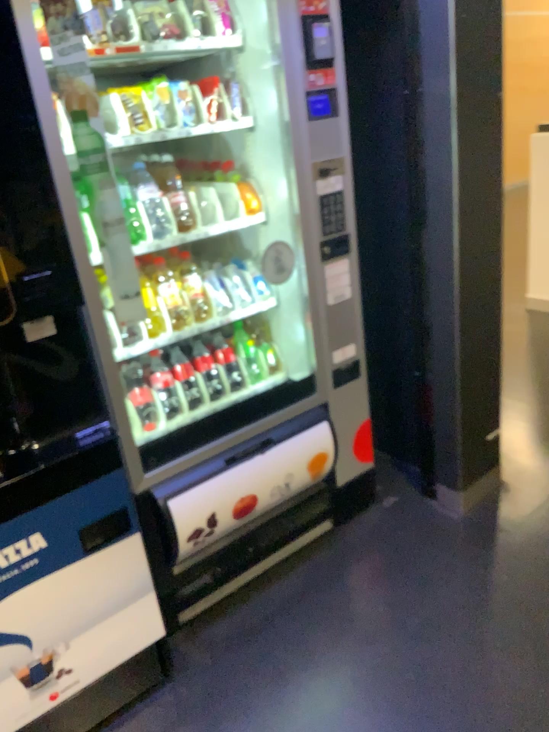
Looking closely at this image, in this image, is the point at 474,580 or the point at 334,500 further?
the point at 334,500

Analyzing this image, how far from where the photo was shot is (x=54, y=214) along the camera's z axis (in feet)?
4.01

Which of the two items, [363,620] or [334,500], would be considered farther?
[334,500]

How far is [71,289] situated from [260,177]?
781 millimetres

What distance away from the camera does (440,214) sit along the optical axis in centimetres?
182

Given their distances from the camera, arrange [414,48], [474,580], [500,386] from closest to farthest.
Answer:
[414,48]
[474,580]
[500,386]

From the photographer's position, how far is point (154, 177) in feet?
5.87

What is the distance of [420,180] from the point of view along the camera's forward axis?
6.09 ft

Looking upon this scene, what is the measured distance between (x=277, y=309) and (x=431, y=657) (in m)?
1.11

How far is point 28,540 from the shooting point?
1330 millimetres

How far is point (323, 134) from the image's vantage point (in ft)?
5.83

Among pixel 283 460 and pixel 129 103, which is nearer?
pixel 129 103

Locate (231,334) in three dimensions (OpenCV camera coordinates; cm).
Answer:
(-15, -8, 217)

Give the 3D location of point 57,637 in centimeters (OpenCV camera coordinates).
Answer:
(-50, 65, 143)

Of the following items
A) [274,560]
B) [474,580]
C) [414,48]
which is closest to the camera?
[414,48]

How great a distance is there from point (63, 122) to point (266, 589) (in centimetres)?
146

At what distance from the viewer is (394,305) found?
2252 mm

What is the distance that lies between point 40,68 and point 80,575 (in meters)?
1.10

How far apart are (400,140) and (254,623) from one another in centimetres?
158

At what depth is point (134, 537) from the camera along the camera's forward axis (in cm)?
153

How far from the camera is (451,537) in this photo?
2078 mm

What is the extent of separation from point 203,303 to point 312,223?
404 millimetres

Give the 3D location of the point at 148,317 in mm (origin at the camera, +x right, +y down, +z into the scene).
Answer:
(-370, -121, 1828)
